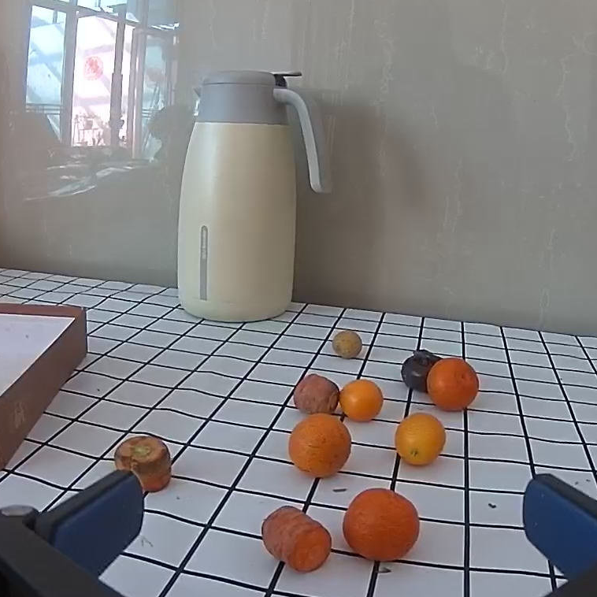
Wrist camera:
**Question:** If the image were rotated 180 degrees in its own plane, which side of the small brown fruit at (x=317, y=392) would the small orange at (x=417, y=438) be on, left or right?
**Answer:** left

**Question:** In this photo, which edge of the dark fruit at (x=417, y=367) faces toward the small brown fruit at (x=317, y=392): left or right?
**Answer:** left

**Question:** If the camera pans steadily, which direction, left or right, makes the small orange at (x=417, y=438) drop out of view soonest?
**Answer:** left

